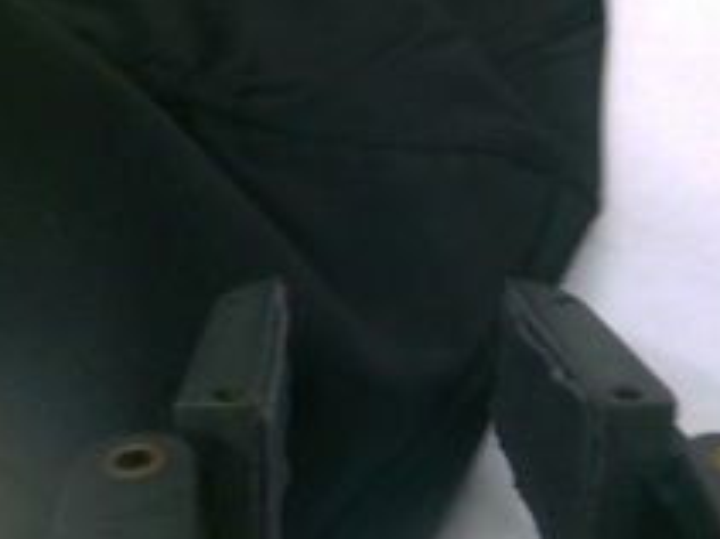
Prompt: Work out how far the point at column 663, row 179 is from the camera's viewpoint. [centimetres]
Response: 15.7

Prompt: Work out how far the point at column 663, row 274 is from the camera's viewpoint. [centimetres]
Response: 14.4

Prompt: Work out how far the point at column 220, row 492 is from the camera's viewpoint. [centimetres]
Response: 7.0

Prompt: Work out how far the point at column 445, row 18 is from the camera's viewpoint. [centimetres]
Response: 16.7

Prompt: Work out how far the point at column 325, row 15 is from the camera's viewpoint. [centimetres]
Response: 16.5

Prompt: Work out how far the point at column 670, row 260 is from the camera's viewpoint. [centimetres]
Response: 14.6

